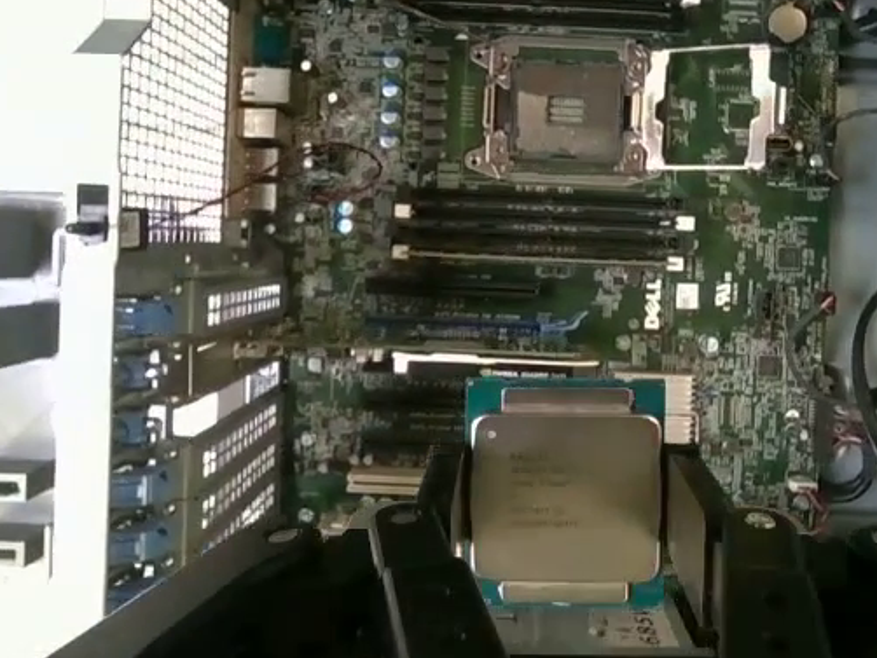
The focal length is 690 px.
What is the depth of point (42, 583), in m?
0.397
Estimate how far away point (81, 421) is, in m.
0.216
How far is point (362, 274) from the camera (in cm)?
36.6
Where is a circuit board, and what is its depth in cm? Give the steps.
Pixel: (563, 178)
Edge pixels: (279, 230), (826, 236)
Size in the image = sqrt((826 - 279)^2 + (236 - 230)^2) = 547 px
Actual size: about 29.1 cm
Distance = focal length * actual size / size in the image = 690 * 29.1 / 547 = 36.7 cm
